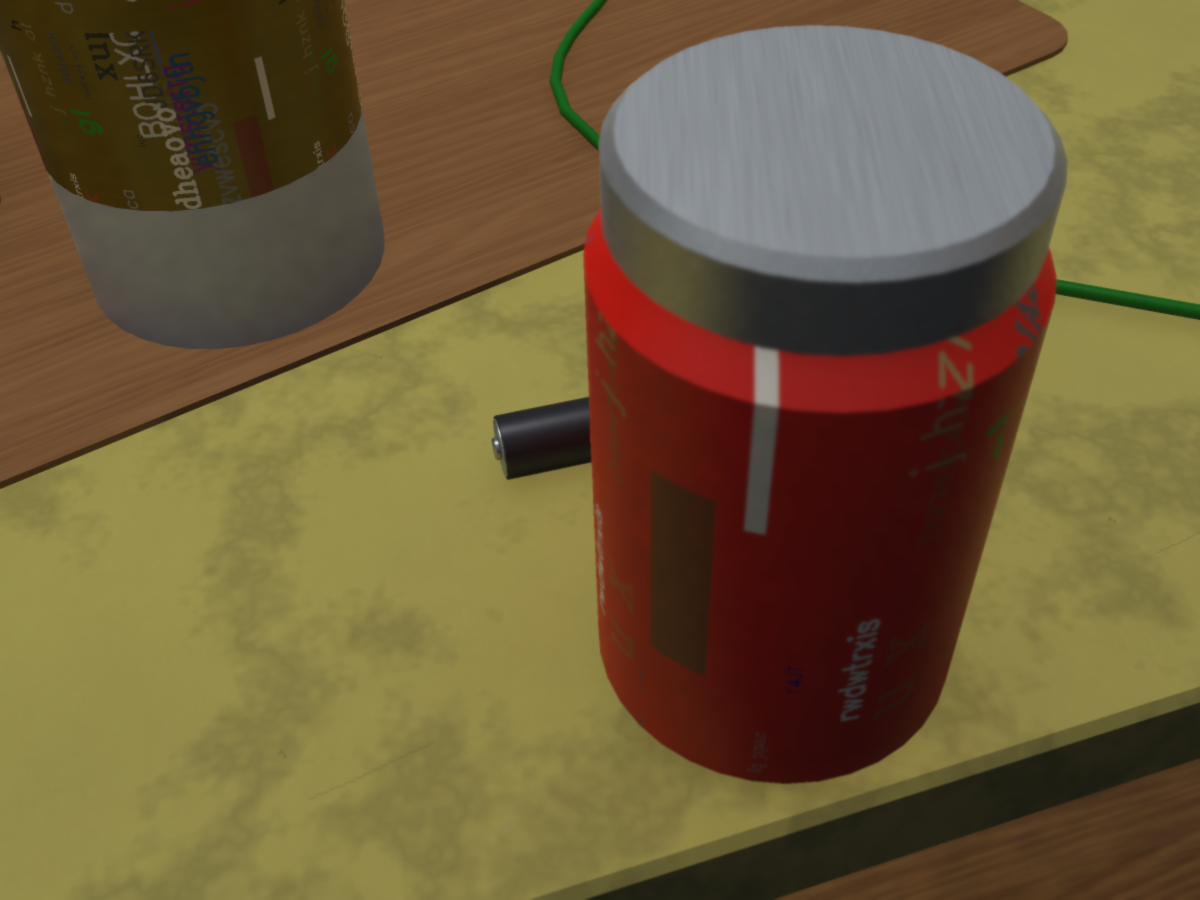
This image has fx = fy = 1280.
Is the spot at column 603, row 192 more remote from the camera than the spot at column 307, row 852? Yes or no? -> no
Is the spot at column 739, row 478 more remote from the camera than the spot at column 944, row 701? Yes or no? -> no
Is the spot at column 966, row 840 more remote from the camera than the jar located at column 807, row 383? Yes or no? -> yes
